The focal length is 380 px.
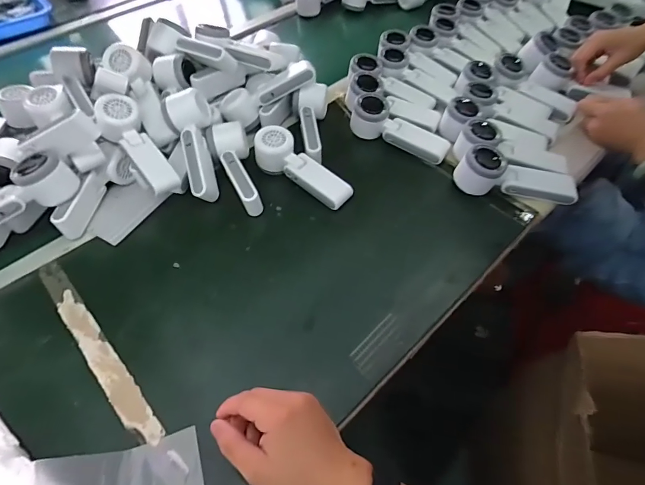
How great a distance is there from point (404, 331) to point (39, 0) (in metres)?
1.280

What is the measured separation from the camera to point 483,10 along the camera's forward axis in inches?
31.39

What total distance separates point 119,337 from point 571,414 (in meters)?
0.603

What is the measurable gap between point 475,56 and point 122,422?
2.668ft

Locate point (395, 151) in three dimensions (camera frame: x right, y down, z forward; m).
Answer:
(0.124, -0.155, 0.647)

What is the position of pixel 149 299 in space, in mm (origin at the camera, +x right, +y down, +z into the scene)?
(-213, 70, 479)

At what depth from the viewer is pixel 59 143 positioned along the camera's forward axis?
51.7 cm

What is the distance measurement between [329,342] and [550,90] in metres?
0.607

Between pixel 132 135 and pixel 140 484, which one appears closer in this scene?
pixel 140 484

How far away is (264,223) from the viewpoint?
544 mm

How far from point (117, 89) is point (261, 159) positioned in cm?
22.1

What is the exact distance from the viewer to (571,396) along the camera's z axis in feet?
1.787

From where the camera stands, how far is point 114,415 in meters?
0.400

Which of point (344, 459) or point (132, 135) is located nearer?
point (344, 459)

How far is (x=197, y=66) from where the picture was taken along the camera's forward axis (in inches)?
25.41

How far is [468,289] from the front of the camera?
471mm

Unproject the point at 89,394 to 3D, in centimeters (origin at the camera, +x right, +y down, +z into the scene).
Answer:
(-24.6, 16.0, 41.3)

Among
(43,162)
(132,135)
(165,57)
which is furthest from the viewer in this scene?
(165,57)

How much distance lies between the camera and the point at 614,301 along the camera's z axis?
0.744 meters

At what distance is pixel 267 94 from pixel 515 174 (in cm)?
40.3

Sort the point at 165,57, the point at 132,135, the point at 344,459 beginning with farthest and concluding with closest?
the point at 165,57 → the point at 132,135 → the point at 344,459

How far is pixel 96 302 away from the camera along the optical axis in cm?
47.9
